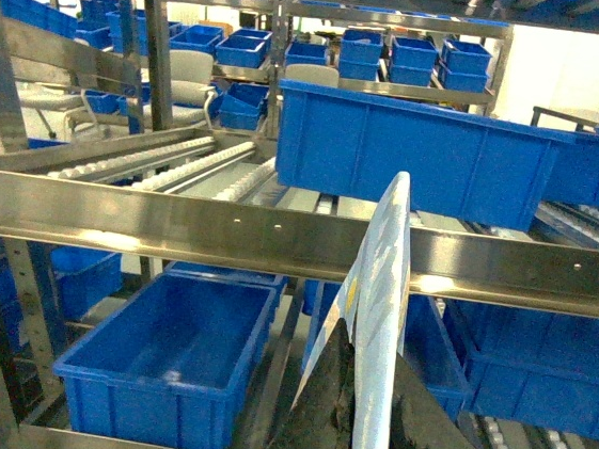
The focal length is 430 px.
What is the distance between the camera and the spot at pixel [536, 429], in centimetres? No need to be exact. 103 centimetres
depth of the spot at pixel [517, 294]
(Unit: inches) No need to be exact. 23 inches
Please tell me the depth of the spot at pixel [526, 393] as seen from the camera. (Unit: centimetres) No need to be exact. 97 centimetres
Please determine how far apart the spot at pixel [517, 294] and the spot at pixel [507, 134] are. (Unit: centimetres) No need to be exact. 24 centimetres
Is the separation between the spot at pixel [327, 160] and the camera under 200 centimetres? yes
